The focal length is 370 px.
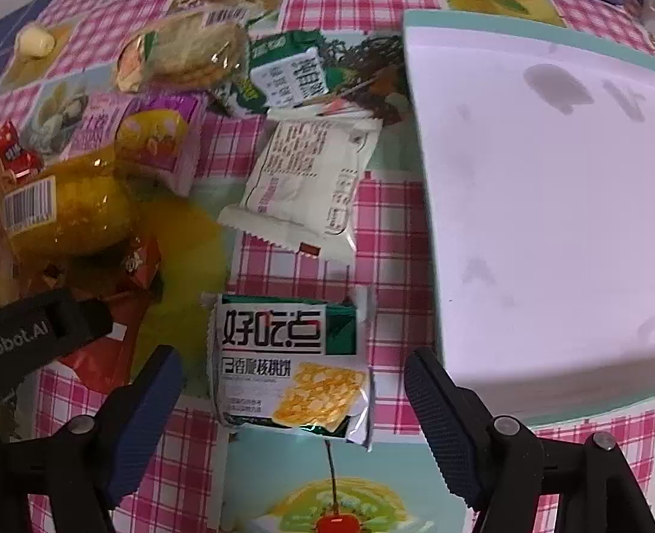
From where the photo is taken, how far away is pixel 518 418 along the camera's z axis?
140mm

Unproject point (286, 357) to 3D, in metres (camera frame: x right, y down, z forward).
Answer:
(-0.015, 0.034, 0.134)

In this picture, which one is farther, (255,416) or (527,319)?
(527,319)

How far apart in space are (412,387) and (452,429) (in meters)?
0.030

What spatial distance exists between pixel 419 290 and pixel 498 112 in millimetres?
121

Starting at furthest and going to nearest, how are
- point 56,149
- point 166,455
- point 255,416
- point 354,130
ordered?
point 56,149 → point 354,130 → point 166,455 → point 255,416

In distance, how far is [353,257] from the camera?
176 millimetres

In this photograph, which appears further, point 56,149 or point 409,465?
point 56,149

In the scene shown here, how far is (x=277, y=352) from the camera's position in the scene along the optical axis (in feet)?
0.442

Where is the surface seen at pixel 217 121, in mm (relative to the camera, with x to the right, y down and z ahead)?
(-67, -89, 208)

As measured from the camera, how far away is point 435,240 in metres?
0.143

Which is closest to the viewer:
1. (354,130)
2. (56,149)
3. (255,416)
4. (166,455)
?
(255,416)

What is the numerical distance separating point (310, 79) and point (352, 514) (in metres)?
0.220

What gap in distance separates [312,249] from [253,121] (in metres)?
0.095

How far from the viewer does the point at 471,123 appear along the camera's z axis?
190mm

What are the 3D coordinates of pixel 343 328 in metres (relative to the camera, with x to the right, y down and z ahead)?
(0.006, 0.023, 0.136)

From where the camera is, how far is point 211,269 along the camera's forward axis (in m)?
0.180

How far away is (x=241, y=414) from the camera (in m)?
0.132

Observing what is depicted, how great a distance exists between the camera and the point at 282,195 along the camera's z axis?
0.167m

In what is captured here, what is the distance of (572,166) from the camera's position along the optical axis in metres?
0.178

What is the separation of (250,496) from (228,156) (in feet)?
0.592

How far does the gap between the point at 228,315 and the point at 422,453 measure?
4.11 inches
